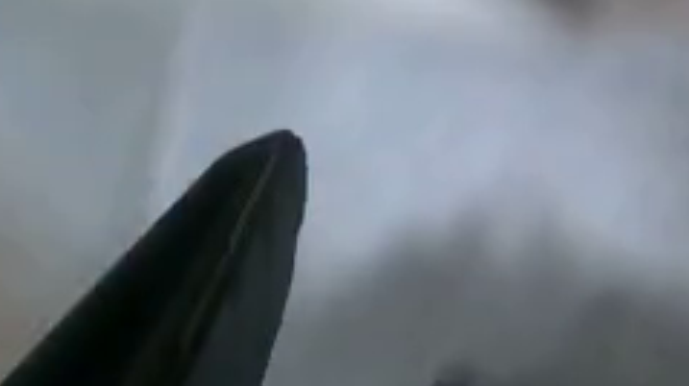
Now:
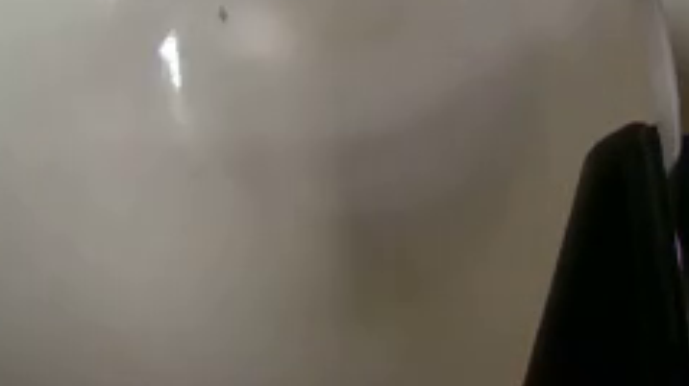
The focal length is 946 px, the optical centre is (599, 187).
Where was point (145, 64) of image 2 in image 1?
out of view
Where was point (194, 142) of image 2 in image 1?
out of view
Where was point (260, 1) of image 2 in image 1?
out of view
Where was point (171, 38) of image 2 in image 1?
out of view
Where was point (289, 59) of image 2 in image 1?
out of view
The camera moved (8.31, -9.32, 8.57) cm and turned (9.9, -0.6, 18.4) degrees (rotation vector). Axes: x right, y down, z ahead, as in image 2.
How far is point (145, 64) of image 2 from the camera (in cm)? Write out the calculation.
Same point in image 1: out of view, so can't triangulate
Depth by eye: about 19.6 cm
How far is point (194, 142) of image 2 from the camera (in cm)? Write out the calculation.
Same point in image 1: out of view, so can't triangulate
Depth by eye: about 20.0 cm
